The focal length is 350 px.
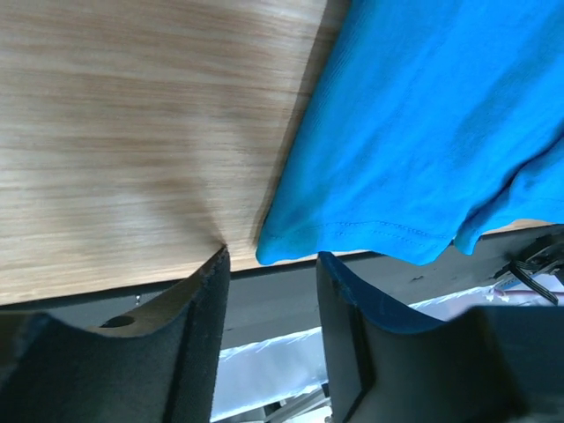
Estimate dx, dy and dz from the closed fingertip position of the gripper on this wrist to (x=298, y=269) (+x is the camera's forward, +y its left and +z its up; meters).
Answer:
(0.034, -0.012, -0.011)

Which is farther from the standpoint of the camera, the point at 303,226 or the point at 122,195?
the point at 303,226

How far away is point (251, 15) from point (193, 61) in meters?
0.02

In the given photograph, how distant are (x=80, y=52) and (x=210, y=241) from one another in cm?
8.2

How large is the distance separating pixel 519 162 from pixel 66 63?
0.17 metres

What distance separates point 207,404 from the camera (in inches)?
3.63

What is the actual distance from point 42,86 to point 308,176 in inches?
2.98

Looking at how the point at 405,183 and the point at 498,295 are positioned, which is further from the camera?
the point at 498,295

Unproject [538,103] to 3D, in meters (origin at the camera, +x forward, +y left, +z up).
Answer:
(0.123, -0.092, 0.040)

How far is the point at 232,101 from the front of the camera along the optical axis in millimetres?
87

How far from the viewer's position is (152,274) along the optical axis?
5.64 inches

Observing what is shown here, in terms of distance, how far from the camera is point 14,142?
77 mm

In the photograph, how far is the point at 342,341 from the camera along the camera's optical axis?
84 mm

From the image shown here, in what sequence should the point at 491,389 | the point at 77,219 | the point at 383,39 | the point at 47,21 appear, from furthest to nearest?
1. the point at 77,219
2. the point at 383,39
3. the point at 47,21
4. the point at 491,389

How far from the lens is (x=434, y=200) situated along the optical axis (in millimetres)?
153

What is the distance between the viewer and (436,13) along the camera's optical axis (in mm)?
82

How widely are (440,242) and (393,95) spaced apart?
0.10 meters

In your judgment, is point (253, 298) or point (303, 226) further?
point (253, 298)

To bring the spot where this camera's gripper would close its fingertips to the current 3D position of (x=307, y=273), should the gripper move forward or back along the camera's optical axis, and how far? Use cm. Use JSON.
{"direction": "forward", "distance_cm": 4.1}

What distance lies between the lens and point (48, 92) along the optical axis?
0.233 feet

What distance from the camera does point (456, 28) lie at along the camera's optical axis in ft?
0.29

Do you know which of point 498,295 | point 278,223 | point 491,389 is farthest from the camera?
point 498,295

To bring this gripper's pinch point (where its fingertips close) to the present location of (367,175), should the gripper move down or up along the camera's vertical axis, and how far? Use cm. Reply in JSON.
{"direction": "up", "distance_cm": 3.2}

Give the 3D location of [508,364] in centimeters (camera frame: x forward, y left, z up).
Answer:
(3.1, -2.1, -1.4)

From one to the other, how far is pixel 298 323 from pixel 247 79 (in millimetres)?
208

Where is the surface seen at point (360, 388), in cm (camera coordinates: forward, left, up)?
(6.7, -1.5, -3.4)

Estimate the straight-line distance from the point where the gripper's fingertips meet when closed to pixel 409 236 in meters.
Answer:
0.07
